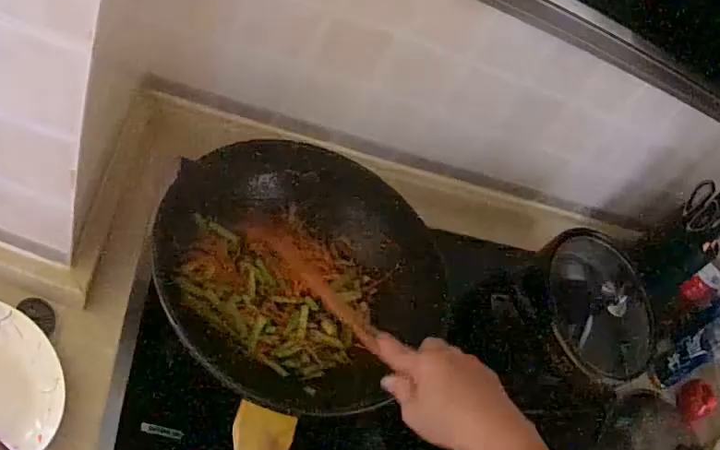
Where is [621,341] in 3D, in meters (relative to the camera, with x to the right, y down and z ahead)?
(0.423, 0.208, 0.848)

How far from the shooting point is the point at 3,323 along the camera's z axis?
51.7cm

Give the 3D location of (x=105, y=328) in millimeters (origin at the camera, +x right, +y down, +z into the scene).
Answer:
(-278, 127, 588)

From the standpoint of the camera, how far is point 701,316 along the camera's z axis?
0.864 metres

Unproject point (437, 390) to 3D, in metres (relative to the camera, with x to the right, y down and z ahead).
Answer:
(0.055, 0.117, 0.386)

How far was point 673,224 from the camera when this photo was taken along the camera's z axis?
2.897 ft

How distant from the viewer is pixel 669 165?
87.0cm

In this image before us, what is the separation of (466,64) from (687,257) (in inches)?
20.76

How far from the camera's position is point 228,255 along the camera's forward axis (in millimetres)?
607

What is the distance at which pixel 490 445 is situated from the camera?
1.175 feet

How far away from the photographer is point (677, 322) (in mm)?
860

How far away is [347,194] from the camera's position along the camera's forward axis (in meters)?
0.712

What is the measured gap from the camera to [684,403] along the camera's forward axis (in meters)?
0.860
